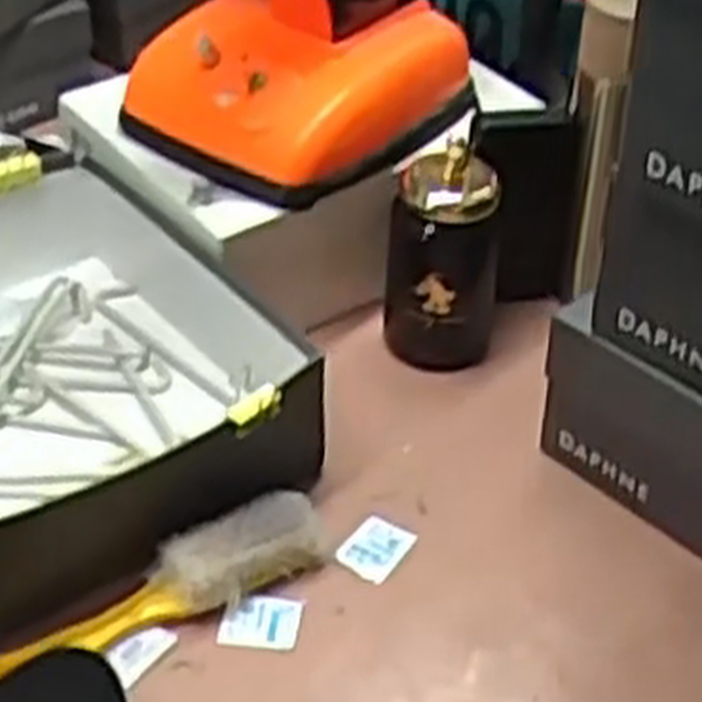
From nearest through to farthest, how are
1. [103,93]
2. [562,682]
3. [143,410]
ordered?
1. [562,682]
2. [143,410]
3. [103,93]

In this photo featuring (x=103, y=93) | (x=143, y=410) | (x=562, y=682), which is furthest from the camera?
(x=103, y=93)

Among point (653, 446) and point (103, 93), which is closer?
point (653, 446)

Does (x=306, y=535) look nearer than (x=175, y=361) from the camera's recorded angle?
Yes

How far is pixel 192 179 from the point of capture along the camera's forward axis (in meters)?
0.948

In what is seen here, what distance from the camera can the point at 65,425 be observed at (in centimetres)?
91.7

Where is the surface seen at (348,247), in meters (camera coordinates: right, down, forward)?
(-0.002, -0.072, 0.980)

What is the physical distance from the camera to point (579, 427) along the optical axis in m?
0.874

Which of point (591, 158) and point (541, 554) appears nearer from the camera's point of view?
point (541, 554)

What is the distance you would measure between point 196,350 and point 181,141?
142 mm

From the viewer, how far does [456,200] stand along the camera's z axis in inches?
36.04

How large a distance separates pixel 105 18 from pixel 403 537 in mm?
590

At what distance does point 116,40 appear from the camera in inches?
49.14

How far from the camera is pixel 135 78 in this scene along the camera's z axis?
100.7 cm

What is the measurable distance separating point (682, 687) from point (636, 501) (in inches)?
5.46

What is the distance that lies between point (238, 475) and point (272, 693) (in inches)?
5.25

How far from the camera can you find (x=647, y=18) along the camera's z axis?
69.2cm

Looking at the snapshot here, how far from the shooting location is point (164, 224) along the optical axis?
0.954 m

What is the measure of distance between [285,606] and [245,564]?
1.35 inches

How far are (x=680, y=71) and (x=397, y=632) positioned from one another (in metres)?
0.350

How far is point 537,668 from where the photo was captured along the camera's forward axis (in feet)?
2.571

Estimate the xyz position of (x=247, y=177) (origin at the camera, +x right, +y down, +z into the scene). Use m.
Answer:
(-0.068, -0.113, 0.925)

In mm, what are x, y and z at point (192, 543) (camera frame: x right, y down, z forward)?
(-92, 112, 803)
